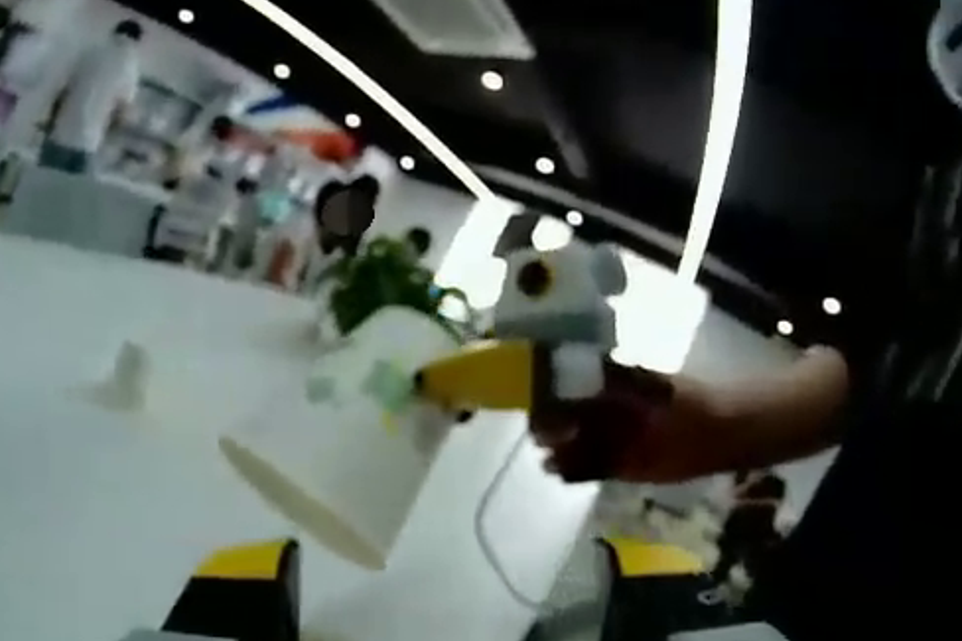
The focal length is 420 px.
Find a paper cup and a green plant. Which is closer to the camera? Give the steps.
Paper cup: pixel (340, 452), depth ≈ 11.9 cm
Green plant: pixel (383, 275), depth ≈ 84.2 cm
Depths: 11.9 < 84.2
Closer: paper cup
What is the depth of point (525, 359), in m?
0.16
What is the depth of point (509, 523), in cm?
60.5
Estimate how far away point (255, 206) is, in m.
2.25
